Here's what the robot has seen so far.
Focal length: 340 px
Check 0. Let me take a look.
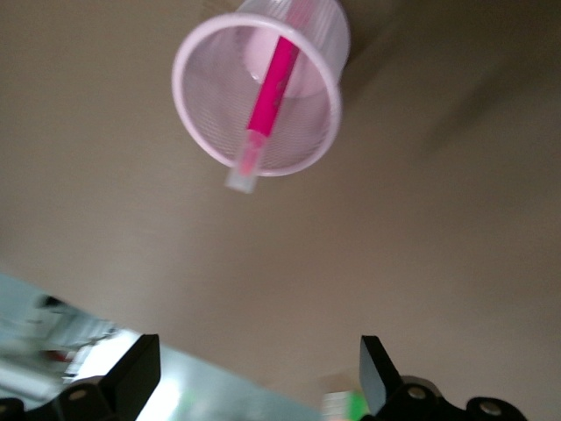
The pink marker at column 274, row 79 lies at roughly 7.4 in from the camera.
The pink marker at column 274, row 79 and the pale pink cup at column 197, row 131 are 2.0 in apart.
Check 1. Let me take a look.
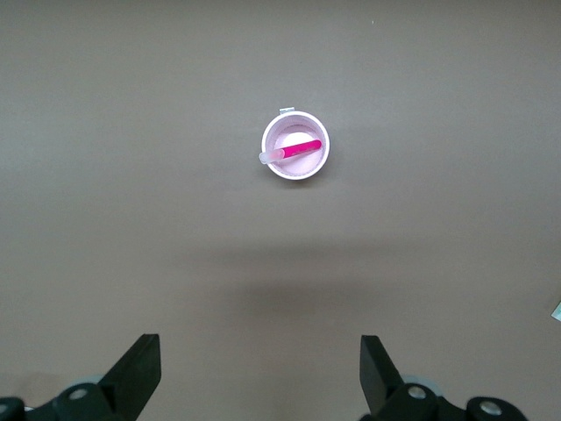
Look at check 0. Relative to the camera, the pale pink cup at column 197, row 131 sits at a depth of 7.2 in.
